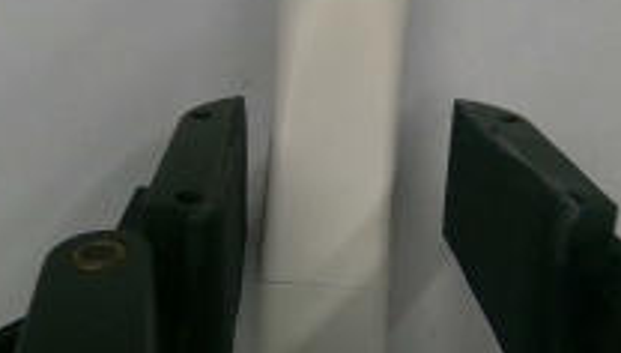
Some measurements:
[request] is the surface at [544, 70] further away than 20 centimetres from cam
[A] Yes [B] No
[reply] [B] No
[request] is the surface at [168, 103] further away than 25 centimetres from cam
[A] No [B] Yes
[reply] [A] No
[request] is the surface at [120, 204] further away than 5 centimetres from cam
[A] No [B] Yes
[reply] [B] Yes
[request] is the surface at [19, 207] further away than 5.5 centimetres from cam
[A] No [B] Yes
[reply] [B] Yes
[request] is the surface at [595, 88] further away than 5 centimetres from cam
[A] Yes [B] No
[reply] [A] Yes
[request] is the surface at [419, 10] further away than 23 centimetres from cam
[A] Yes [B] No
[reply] [B] No
